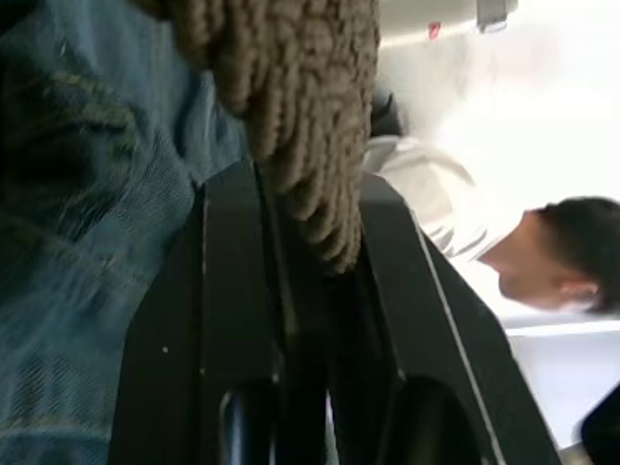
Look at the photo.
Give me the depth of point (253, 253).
6.9 cm

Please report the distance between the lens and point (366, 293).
6.7 cm

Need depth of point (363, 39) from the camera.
6.2 cm

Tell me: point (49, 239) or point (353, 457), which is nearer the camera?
point (353, 457)

